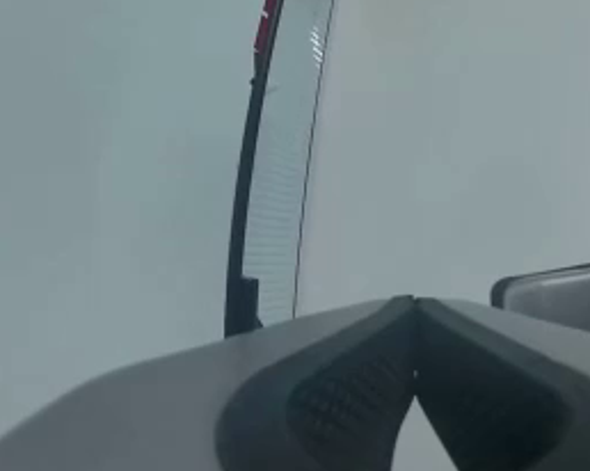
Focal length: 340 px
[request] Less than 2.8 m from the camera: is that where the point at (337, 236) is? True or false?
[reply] true
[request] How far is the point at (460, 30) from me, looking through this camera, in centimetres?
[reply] 98.7 cm
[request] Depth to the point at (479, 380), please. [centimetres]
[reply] 7.8 cm
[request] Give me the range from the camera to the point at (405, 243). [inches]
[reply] 43.4 in
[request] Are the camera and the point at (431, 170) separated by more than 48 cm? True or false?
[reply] true
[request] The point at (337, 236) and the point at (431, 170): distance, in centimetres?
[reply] 38.3 cm
